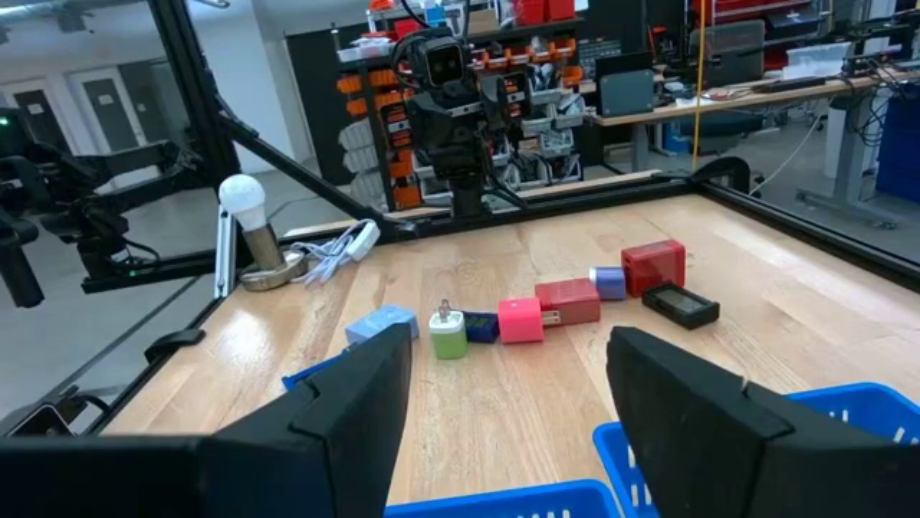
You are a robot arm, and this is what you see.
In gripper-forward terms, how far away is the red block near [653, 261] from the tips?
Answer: I'd say 33 cm.
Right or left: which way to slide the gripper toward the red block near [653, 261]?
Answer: The answer is right.
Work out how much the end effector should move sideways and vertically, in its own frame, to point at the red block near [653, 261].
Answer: It's 18 cm right and 10 cm down in the gripper's frame.
